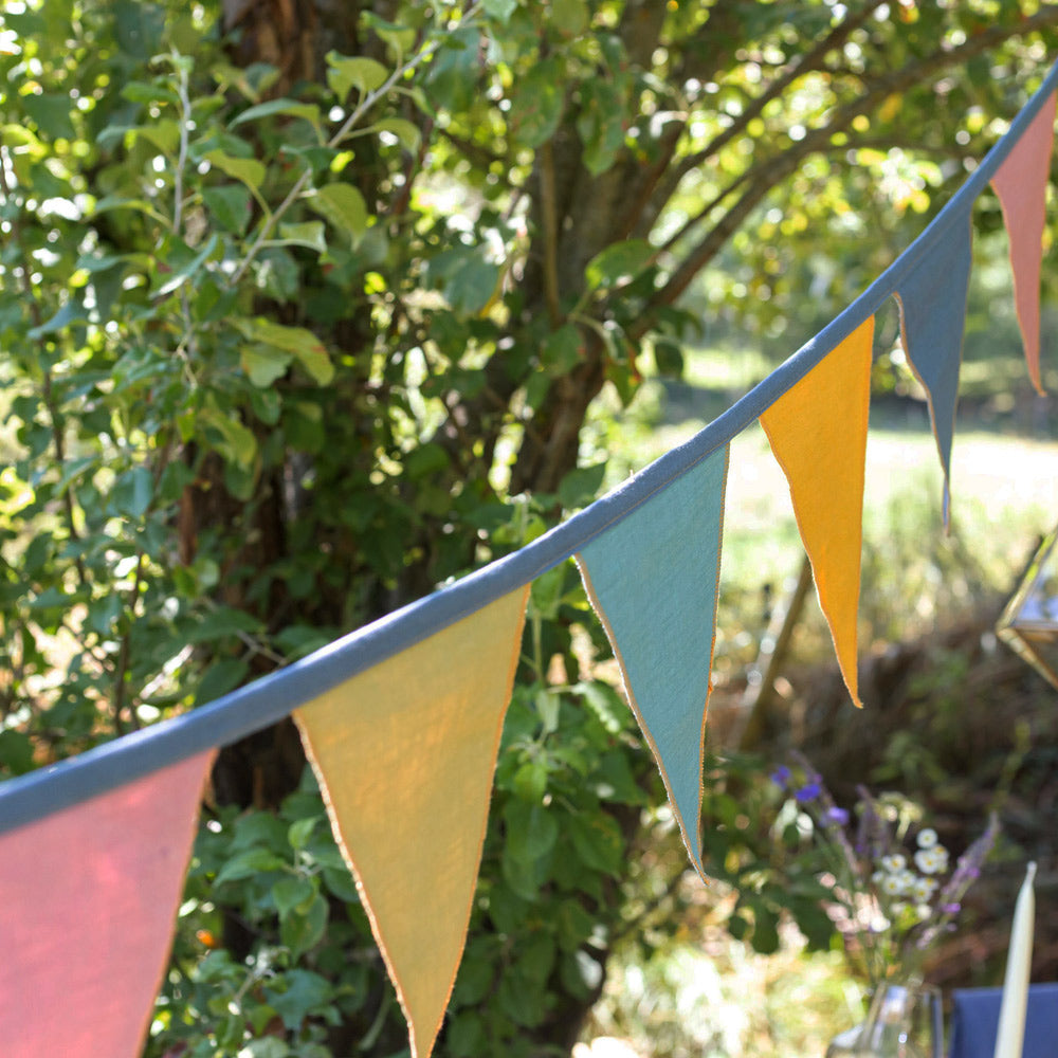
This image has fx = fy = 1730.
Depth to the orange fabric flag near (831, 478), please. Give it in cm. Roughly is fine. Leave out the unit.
93
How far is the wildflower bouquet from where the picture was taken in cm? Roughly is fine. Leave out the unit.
131
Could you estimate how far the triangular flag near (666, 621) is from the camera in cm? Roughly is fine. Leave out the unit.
84
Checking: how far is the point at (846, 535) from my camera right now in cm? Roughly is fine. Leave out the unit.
95
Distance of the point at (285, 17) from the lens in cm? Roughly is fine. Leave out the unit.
141
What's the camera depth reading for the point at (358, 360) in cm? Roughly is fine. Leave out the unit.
148
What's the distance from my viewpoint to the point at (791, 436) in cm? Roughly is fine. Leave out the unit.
89
